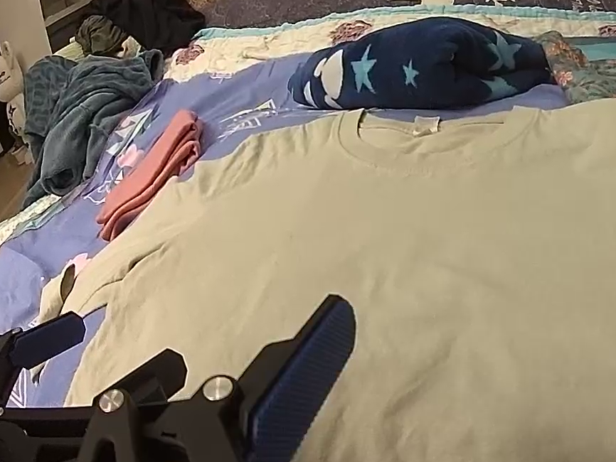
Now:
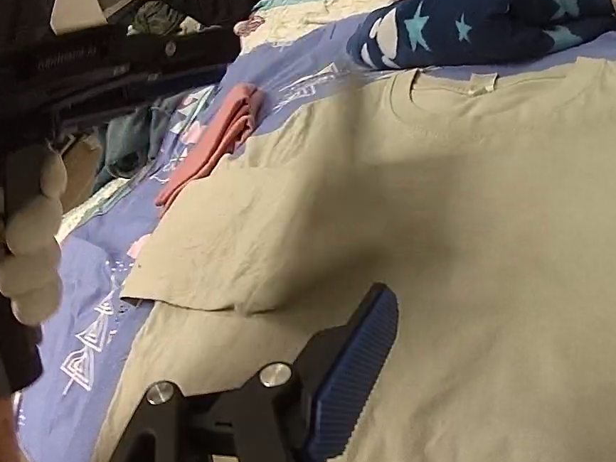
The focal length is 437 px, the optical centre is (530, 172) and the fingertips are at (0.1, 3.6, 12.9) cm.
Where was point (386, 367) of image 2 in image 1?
[347, 373]
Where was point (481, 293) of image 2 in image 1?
[436, 305]
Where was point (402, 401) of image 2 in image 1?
[369, 403]
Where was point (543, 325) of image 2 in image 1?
[495, 332]
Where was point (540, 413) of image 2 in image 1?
[500, 408]
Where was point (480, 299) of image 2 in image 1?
[435, 310]
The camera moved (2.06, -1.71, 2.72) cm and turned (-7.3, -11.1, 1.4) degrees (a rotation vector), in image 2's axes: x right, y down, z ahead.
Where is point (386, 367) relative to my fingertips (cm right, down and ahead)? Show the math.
Same point in image 1: (347, 373)
Lens distortion: too large to triangulate
Estimated depth ≈ 18.9 cm
Right of the camera ≈ -7.0 cm
Down from the camera ≈ 9.5 cm
From the fingertips = (right, down, depth) - fingertips = (-7.0, 9.5, 18.9) - (0.1, 3.6, 12.9) = (-7.1, 5.9, 6.0) cm
Would closing now pinch that exact spot? no
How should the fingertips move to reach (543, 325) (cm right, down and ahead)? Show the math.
Same point in image 1: (495, 332)
Lens distortion: small
Without the rotation = (495, 332) rotated by (7.3, 11.1, -1.4) degrees = (583, 271)
Parallax in y = 271 - 325 = -54 px
Pixels from centre = 271 - 172 = 99 px
Depth = (focal length · move down - pixels from centre · move ahead) / parallax = (437 · (-1.71) - 99 · 2.72) / (-54) = (-747.27 - 269.28) / (-54) = -1016.55 / (-54) = 18.8 cm
Right of the camera ≈ 0.6 cm
Down from the camera ≈ 6.9 cm
From the fingertips = (right, down, depth) - fingertips = (0.6, 6.9, 18.8) - (0.1, 3.6, 12.9) = (0.5, 3.3, 5.9) cm
Would closing now pinch that exact spot? no
